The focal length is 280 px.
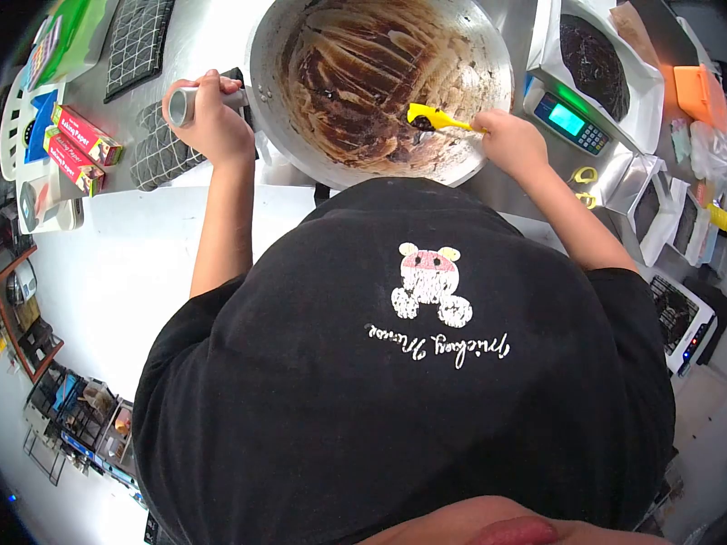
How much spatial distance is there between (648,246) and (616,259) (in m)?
0.538

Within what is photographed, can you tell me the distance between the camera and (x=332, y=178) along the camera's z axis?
312mm

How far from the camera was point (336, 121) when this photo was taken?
35.3 cm

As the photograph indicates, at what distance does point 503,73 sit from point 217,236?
45.5cm

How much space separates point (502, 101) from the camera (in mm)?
326

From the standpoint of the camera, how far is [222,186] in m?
0.249

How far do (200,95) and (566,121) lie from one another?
56.2cm

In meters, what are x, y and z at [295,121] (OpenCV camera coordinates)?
(-0.089, -0.191, 0.309)

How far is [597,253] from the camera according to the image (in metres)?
0.229

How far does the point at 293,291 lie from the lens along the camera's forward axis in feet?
0.474

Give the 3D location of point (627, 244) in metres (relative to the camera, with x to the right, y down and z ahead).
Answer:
(0.682, -0.079, 0.478)

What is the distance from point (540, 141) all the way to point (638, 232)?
559mm

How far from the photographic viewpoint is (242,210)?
27.3 cm

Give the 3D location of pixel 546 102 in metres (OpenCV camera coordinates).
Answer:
(0.314, -0.304, 0.343)

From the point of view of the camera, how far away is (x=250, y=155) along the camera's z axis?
0.816 feet

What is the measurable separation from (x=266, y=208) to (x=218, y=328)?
1.221 metres

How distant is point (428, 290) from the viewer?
148mm
